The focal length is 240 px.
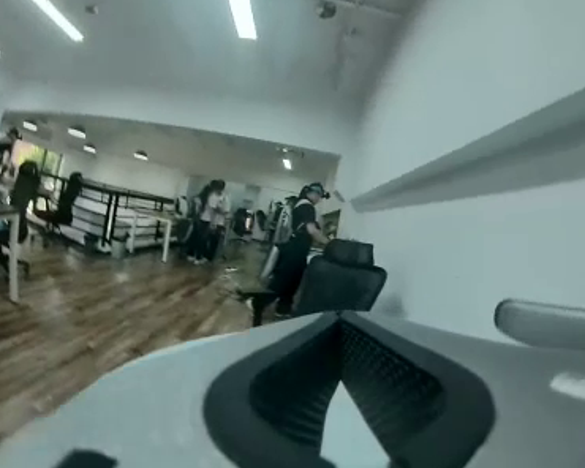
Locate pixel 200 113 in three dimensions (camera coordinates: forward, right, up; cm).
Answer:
(311.8, -137.5, 168.7)

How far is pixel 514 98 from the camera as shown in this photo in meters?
0.43

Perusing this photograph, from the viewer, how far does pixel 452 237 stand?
97.4cm

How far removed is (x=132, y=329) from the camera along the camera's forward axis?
1756 mm

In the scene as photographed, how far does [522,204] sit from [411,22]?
1.75m

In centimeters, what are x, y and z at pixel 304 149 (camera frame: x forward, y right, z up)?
(313.6, 14.5, 115.5)

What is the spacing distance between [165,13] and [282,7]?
1.63 metres

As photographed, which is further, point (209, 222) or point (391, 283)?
point (209, 222)

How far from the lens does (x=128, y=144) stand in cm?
452.1

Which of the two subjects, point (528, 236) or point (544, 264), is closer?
point (544, 264)

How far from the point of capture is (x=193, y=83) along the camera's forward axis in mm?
3073

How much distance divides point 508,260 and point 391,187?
112.1 cm

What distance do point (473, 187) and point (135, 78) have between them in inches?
182.10

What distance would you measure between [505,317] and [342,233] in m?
3.15

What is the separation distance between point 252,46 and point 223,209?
260.2 cm

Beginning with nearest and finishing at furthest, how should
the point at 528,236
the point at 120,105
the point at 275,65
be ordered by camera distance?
1. the point at 528,236
2. the point at 275,65
3. the point at 120,105

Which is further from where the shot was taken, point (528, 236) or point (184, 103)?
point (184, 103)

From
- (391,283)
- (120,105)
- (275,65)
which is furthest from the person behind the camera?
(120,105)

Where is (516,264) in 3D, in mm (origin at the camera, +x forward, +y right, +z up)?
(585, 717, -127)

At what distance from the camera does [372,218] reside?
236.0cm

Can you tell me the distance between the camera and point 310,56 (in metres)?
2.42

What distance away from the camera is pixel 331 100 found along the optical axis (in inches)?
117.93

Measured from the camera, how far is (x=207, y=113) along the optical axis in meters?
3.11
